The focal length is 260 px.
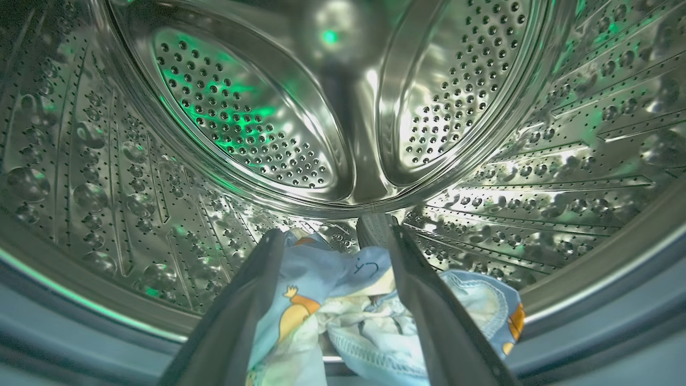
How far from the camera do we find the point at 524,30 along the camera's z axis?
25.6cm
